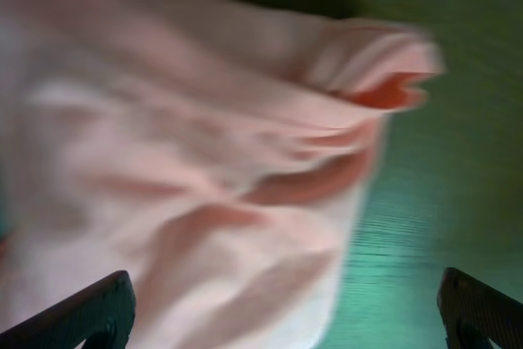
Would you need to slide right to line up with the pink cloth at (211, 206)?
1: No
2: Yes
1

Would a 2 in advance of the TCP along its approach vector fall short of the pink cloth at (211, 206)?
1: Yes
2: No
2

